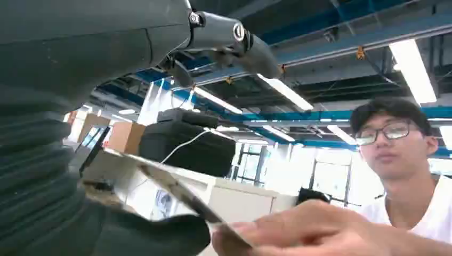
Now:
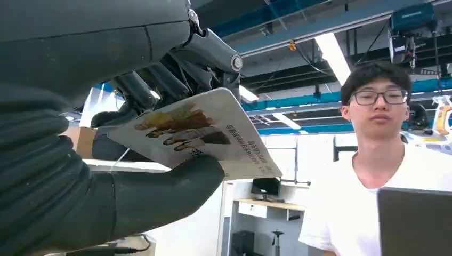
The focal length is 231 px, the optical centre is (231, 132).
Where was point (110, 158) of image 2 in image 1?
[154, 158]
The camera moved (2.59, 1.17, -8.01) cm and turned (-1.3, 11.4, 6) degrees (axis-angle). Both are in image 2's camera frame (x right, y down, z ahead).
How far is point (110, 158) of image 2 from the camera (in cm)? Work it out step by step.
Match in image 1: (154, 158)
Lens distortion: small
With the camera's turn undone = (154, 158) rotated by (1.3, -11.4, -6) degrees = (102, 166)
Disparity in x = 102 − 110 = -8 px, too small to triangulate
Depth by eye ≈ 64.4 cm
